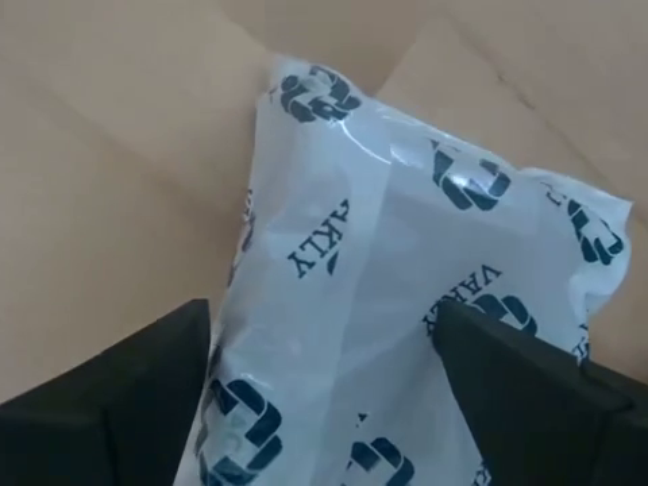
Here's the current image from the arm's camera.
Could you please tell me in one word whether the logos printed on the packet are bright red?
No.
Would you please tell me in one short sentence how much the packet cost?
I'm sorry, but the photo can't show what the packet cost.
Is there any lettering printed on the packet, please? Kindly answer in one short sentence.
Yes, there is lettering printed on the packet.
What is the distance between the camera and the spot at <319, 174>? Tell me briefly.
I'd estimate 8.7 centimetres.
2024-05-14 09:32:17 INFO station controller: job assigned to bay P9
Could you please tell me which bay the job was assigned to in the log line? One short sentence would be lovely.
The job was assigned to bay P9.
